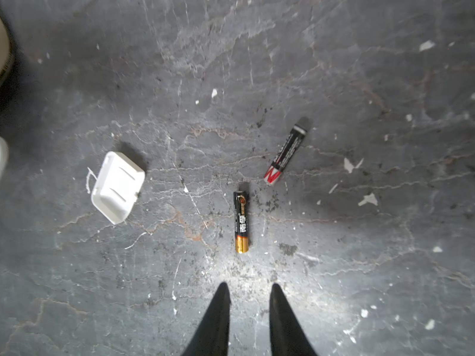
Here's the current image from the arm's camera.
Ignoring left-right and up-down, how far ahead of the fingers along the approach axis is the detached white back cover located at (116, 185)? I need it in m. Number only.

0.103

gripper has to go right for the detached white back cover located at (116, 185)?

no

